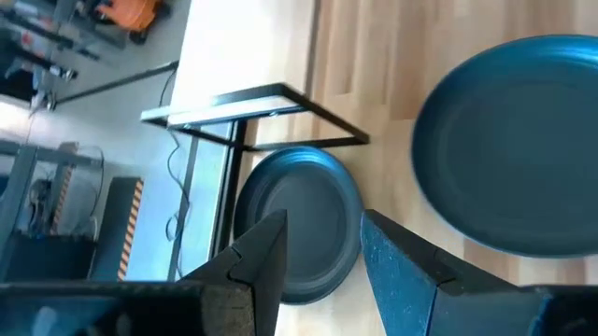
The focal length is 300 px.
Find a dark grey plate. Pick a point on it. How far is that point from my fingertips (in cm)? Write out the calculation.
Where the fingertips would meet: at (329, 223), depth ≈ 11.0 cm
Dark grey plate: at (505, 154), depth ≈ 28.4 cm
Ahead = object depth - fingertip depth = 28.4 - 11.0 = 17.4 cm
Right of the fingertips ≈ 18.4 cm
Down from the fingertips ≈ -3.4 cm
Total distance = sqrt(ahead^2 + right^2 + down^2) = sqrt(17.4^2 + 18.4^2 + (-3.4)^2) = 25.6 cm
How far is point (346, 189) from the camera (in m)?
0.362
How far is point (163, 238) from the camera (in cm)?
196.4
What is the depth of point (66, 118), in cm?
344.0
